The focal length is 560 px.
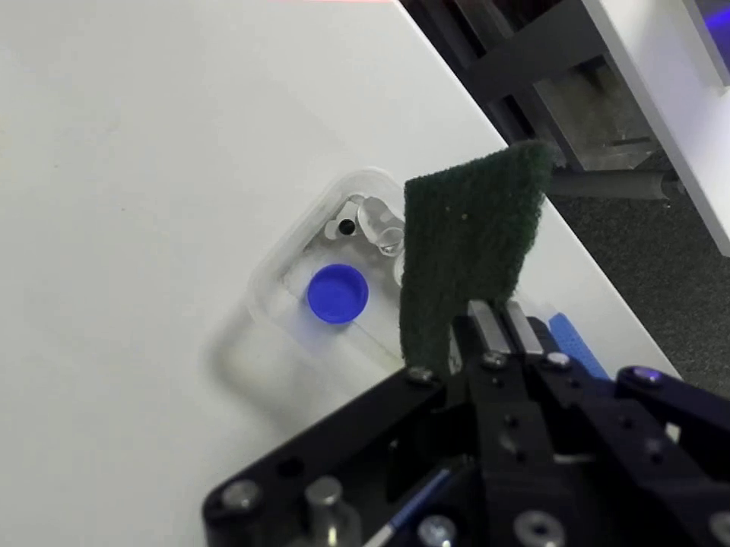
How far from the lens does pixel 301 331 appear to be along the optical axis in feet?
1.216

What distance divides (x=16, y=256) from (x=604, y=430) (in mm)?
353

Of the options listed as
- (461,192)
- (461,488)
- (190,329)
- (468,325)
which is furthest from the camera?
(190,329)

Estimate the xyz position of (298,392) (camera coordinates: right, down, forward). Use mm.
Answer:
(-44, 80, 378)

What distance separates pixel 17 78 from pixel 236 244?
0.489 feet

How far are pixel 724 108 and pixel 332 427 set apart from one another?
2.012 ft

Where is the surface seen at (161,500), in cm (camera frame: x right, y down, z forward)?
(-13.4, 15.1, 38.0)

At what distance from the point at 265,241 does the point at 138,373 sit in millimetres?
116

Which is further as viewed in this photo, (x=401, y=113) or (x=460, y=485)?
(x=401, y=113)

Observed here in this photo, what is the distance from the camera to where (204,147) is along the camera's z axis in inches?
13.61

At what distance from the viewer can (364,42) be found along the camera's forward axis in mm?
346

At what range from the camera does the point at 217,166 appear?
1.143 feet

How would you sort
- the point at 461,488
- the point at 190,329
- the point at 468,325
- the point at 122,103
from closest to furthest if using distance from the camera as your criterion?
the point at 461,488
the point at 468,325
the point at 122,103
the point at 190,329

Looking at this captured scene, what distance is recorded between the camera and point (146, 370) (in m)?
0.365

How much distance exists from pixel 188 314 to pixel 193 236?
0.163 ft

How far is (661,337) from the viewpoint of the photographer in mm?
1414

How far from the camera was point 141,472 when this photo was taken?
0.376 m

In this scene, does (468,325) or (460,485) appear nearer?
(460,485)

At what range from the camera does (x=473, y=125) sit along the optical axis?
362 millimetres

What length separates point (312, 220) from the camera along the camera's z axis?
0.358m

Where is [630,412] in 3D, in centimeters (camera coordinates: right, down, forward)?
(4.9, 2.6, 10.0)

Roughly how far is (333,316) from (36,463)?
20.8cm
